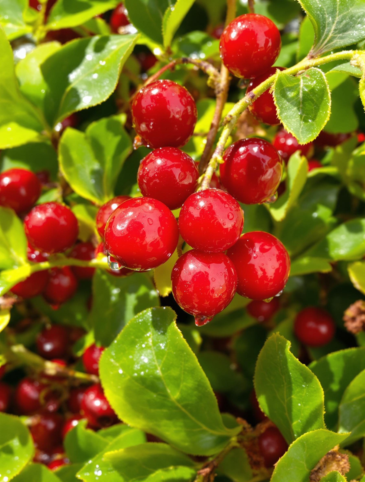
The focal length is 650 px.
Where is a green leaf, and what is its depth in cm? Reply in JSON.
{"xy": [163, 385], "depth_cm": 9.8}
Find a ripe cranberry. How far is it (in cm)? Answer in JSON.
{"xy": [142, 234], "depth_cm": 8.3}
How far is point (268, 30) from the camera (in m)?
0.093
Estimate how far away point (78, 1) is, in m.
0.124
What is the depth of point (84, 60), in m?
0.113
